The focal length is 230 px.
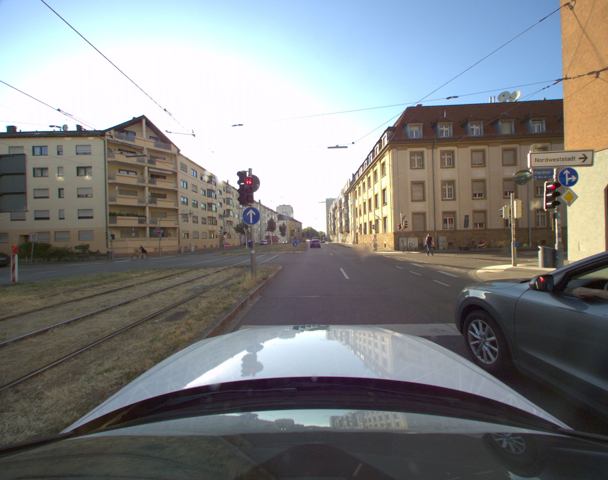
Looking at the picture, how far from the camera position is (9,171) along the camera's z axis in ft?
23.8

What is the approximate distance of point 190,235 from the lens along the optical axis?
128 ft

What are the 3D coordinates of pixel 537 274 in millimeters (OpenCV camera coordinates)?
(2059, 315, 2045)

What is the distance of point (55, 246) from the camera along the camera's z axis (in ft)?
97.1

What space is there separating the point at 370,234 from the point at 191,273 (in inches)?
1091

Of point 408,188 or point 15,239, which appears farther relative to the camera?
point 15,239

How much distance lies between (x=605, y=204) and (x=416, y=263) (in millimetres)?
6999

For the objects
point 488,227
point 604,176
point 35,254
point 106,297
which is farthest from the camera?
point 35,254

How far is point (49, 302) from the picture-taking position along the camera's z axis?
5828 millimetres

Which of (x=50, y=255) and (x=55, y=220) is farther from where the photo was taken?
(x=55, y=220)

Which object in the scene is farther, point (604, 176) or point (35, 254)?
point (35, 254)

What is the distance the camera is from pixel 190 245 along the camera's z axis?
38648mm

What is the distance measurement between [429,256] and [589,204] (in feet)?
29.7

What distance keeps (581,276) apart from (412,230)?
80.7ft

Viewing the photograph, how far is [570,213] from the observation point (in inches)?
329

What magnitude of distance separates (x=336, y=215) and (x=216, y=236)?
1595 inches

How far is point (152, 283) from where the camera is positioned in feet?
27.6

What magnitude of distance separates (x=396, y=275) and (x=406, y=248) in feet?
55.8

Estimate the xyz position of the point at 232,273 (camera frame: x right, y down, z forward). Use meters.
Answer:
(-3.50, 1.58, 10.51)

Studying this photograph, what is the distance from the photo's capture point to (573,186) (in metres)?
8.24

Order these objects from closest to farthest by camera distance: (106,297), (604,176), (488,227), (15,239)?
(106,297)
(604,176)
(488,227)
(15,239)

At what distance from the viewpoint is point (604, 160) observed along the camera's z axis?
24.2ft

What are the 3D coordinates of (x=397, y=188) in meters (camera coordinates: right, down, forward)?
(9.86, -5.48, 24.99)
